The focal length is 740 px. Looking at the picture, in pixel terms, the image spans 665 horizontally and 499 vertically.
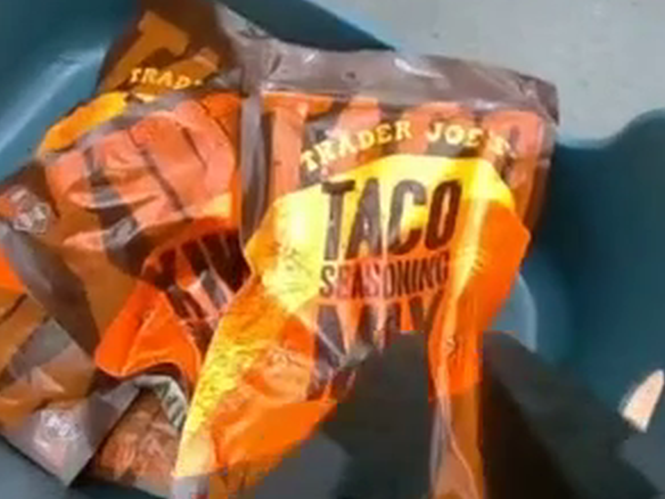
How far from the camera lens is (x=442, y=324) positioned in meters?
0.15

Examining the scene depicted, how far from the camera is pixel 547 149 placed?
0.17 metres

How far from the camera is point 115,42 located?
22.2 cm

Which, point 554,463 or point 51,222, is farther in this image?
point 51,222

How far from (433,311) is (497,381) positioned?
62 mm

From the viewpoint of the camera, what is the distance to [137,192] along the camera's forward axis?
0.17 m

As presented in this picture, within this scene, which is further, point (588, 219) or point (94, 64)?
point (94, 64)

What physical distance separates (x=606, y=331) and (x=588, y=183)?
0.04 metres

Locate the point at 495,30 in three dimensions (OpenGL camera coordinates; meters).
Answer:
(0.286, 0.384, -1.265)

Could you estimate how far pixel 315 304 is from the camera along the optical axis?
0.16 meters

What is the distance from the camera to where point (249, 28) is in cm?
20.7

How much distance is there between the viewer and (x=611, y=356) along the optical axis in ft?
0.54

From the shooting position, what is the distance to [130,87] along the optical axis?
0.674ft

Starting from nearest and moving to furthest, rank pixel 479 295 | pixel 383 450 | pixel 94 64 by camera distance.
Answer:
1. pixel 383 450
2. pixel 479 295
3. pixel 94 64

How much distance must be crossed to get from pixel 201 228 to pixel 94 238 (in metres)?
0.02

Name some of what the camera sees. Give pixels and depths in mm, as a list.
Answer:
- orange-and-dark printed packets (215,276): 177 mm

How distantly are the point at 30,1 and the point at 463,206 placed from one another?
136mm

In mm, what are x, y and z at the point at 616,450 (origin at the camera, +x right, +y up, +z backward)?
(27, -19, -68)
